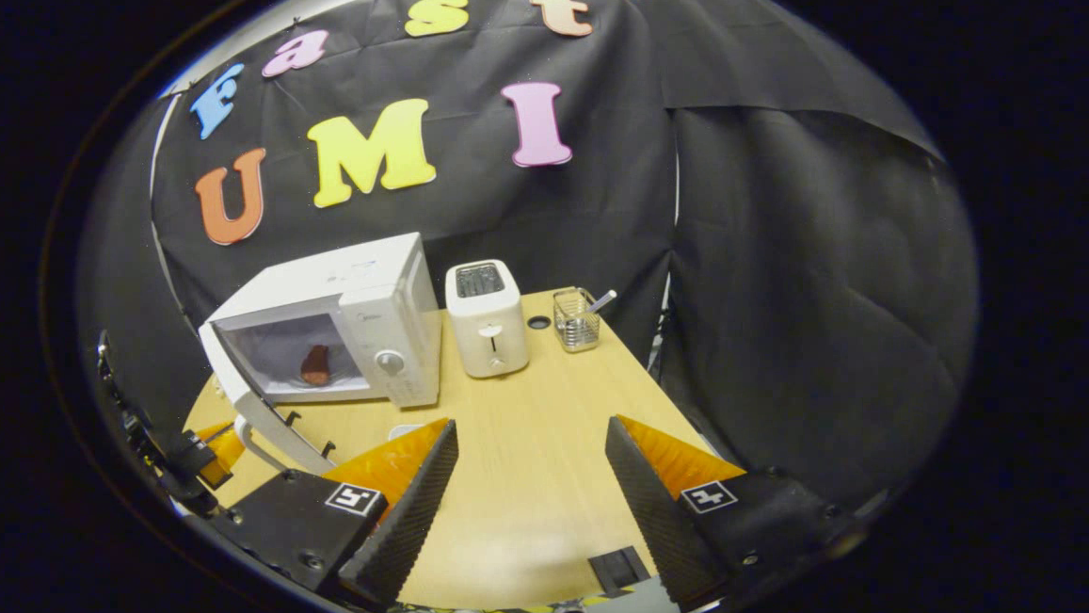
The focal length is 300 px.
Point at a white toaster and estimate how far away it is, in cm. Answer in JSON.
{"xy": [481, 286], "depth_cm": 54.2}
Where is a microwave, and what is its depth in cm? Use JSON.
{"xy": [322, 335], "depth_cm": 57.2}
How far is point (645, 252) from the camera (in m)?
0.896
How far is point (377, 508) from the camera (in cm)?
6.2
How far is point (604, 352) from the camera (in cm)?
56.5
